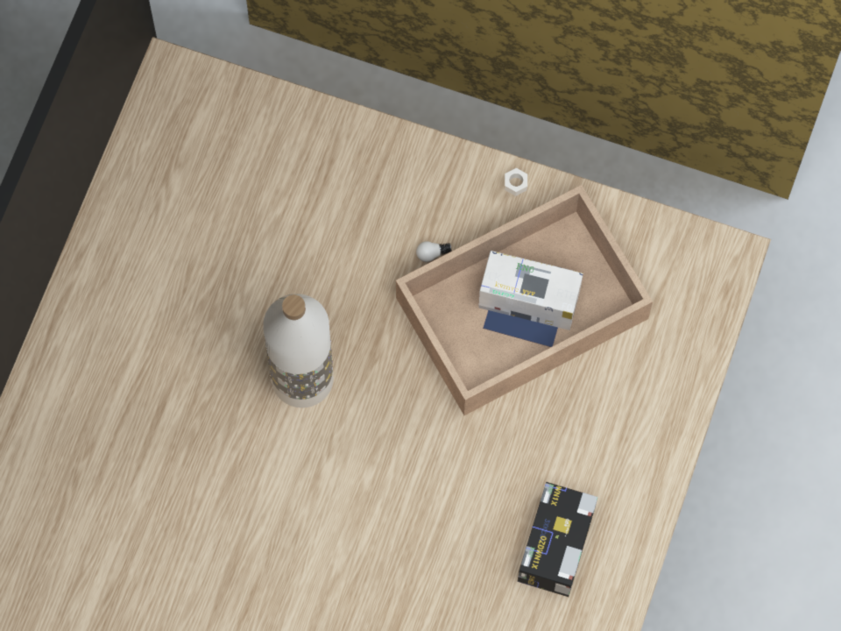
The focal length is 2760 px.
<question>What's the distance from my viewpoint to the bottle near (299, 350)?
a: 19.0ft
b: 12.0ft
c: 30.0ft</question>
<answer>b: 12.0ft</answer>
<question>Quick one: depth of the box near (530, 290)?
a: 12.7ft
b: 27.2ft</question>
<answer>a: 12.7ft</answer>
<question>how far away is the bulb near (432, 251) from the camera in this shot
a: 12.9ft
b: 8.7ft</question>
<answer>a: 12.9ft</answer>
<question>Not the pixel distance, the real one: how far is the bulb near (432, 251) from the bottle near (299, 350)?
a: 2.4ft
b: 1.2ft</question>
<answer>b: 1.2ft</answer>
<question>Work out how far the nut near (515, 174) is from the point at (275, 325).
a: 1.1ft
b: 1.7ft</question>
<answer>b: 1.7ft</answer>
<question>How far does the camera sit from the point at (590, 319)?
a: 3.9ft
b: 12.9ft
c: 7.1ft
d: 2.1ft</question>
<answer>b: 12.9ft</answer>
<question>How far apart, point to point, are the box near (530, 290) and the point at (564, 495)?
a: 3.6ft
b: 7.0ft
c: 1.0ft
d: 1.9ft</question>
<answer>c: 1.0ft</answer>
